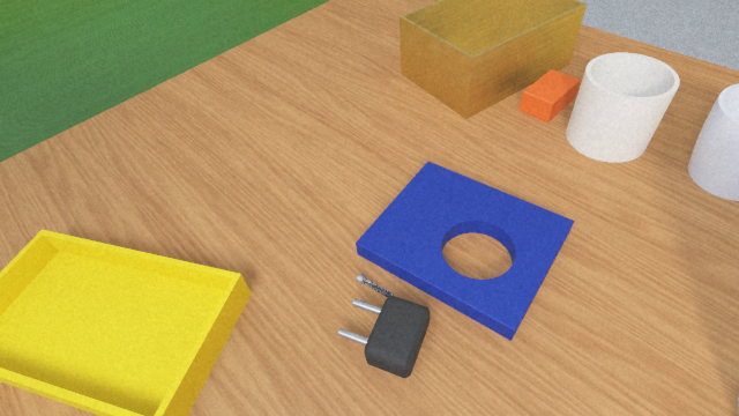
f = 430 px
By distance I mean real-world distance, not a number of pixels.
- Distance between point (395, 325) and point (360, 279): 4.4 centimetres
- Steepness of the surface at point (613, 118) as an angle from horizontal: 90 deg
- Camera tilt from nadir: 41 deg
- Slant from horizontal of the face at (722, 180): 81 deg
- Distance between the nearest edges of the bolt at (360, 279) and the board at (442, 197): 1.2 centimetres
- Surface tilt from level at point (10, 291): 90 deg
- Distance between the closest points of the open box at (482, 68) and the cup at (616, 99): 5.5 centimetres
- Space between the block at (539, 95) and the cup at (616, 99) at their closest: 1.3 centimetres
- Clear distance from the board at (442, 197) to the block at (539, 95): 9.8 centimetres
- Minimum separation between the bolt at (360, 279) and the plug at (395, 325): 0.5 centimetres
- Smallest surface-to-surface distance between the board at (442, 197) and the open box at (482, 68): 7.1 centimetres
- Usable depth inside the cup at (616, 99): 5.1 centimetres
